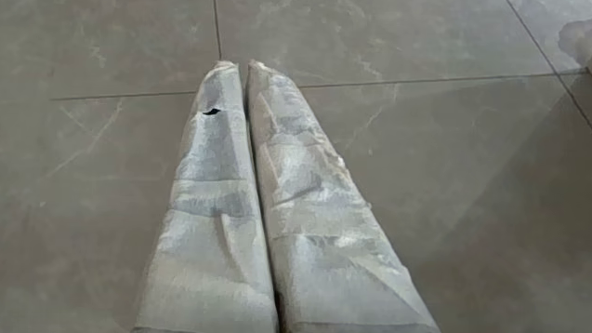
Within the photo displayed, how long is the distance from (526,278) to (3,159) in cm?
79.8

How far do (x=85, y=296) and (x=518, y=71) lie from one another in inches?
33.64

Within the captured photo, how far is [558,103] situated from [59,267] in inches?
34.26

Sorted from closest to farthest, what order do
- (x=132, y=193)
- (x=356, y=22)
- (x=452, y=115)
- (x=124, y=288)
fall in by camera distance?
(x=124, y=288), (x=132, y=193), (x=452, y=115), (x=356, y=22)

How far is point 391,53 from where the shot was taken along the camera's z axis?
1.178 meters

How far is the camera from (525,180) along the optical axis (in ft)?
3.315

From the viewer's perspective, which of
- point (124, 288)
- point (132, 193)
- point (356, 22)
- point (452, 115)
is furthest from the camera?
point (356, 22)

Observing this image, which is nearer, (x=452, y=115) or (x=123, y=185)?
(x=123, y=185)

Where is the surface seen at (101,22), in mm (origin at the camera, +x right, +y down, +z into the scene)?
(-393, -290, 1165)

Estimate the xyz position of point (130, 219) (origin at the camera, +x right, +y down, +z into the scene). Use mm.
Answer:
(-248, 79, 887)

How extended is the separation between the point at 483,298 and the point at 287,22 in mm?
627

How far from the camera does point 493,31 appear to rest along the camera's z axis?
4.079 feet

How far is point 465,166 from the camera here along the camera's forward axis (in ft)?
3.337

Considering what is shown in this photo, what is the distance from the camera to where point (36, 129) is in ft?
3.190

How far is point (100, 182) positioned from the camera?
92.2cm

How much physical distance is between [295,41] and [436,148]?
33.8cm

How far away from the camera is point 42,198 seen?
0.889 meters

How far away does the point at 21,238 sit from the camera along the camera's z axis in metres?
0.844

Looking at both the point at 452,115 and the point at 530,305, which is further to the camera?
the point at 452,115

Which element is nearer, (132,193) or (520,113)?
(132,193)

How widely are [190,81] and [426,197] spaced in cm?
43.6

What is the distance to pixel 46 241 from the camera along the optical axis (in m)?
0.844

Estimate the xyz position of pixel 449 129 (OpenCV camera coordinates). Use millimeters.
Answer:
(248, -63, 1064)
